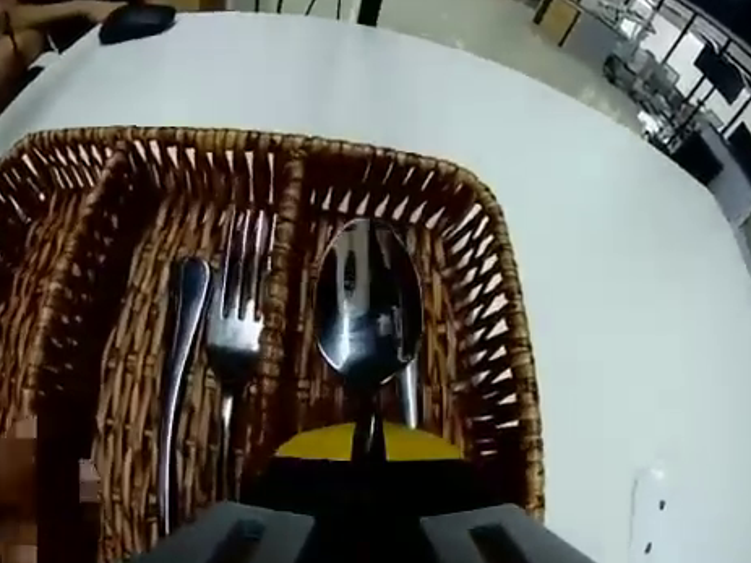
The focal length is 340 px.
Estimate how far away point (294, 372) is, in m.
0.14
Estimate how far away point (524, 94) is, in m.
0.37
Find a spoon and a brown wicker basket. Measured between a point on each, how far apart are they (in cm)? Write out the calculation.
Spoon: at (367, 286), depth: about 13.3 cm
Brown wicker basket: at (104, 216), depth: about 12.5 cm
Difference in the image plane: about 12.5 cm
Depth difference = 13.3 - 12.5 = 0.8 cm
Total distance = sqrt(difference in the image plane^2 + depth difference^2) = sqrt(12.5^2 + 0.8^2) = 12.5 cm
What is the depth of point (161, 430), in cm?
11.6
